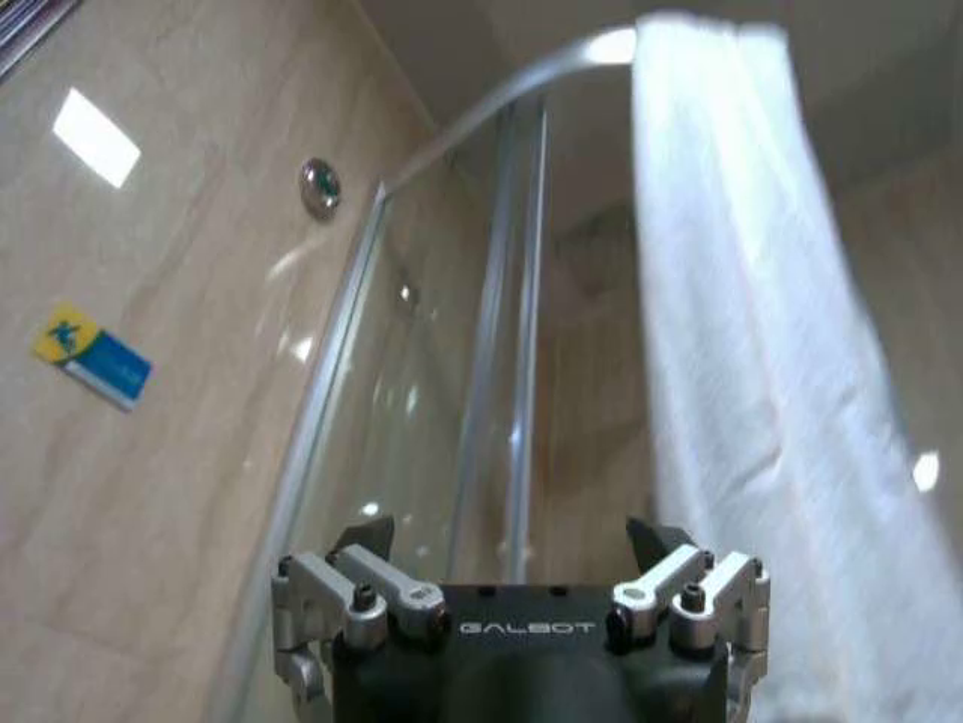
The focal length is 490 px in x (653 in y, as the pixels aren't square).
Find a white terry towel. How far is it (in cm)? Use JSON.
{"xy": [784, 460], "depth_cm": 39.3}
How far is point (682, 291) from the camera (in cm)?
53.2
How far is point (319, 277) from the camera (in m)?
0.979
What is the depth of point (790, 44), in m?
1.174
